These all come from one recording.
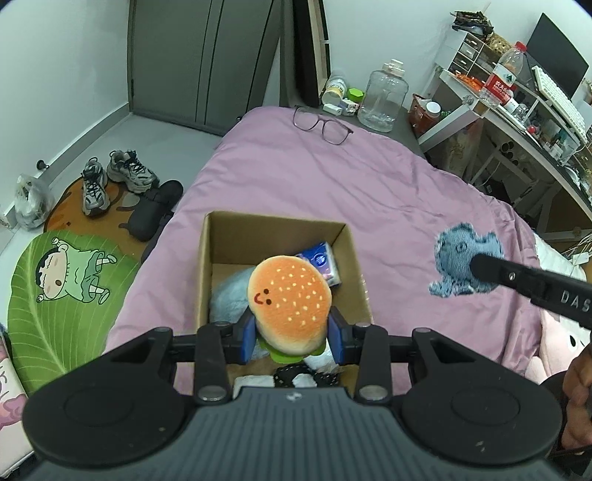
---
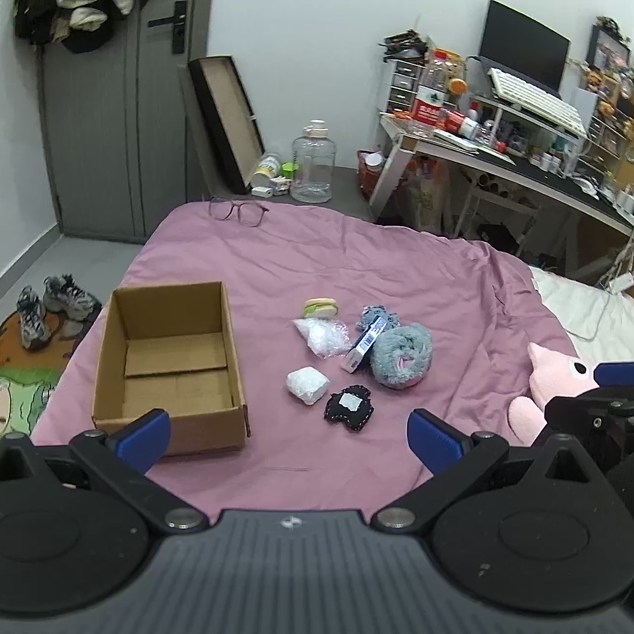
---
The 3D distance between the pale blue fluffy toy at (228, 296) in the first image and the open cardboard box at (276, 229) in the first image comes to 9.2 centimetres.
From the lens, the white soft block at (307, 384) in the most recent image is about 45.3 centimetres away.
